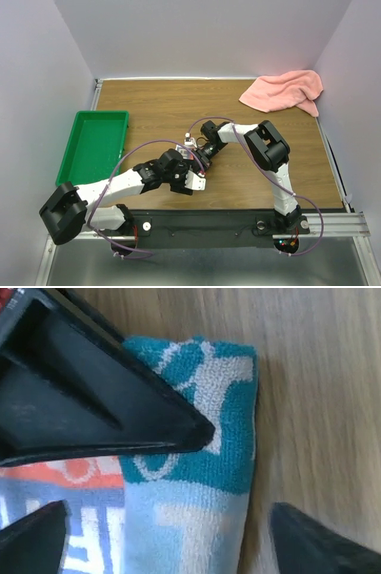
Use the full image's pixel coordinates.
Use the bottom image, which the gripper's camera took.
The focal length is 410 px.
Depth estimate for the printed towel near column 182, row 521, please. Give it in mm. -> About 162 millimetres.
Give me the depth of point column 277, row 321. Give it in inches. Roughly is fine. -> Roughly 7 inches from the viewpoint.
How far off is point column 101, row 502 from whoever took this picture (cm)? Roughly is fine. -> Roughly 22 centimetres.
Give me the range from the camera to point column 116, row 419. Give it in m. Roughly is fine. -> That's 0.16 metres.
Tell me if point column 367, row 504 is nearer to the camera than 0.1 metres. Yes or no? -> no
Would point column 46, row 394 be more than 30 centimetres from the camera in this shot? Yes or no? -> no
